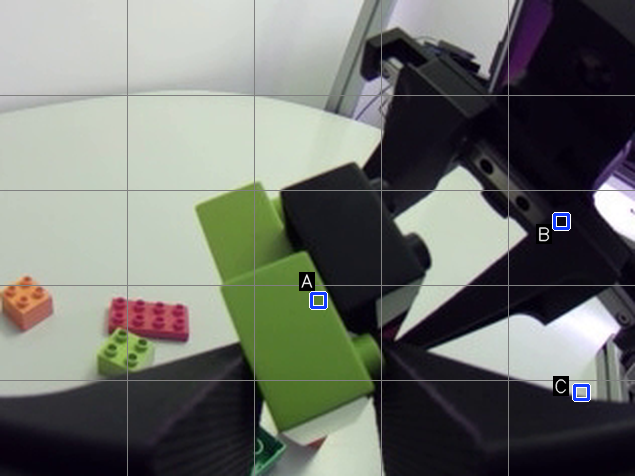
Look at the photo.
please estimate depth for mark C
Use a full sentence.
Mark C sits 43.0cm from the camera.

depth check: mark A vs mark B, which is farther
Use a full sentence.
Between mark A and mark B, the object deeper in the scene is mark B.

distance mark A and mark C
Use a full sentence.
Measured point to point, mark A and mark C are 47.8cm apart.

